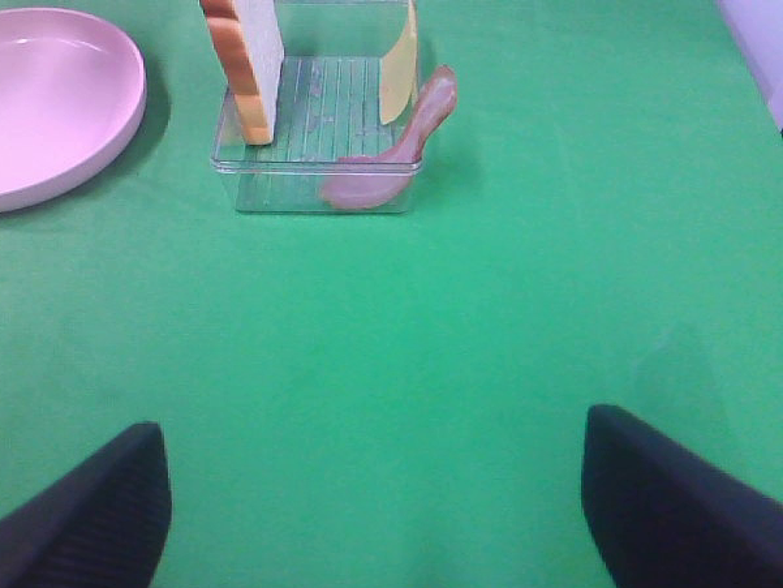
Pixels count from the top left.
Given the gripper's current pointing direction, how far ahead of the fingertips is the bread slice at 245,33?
13 in
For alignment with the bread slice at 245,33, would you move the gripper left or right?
Left
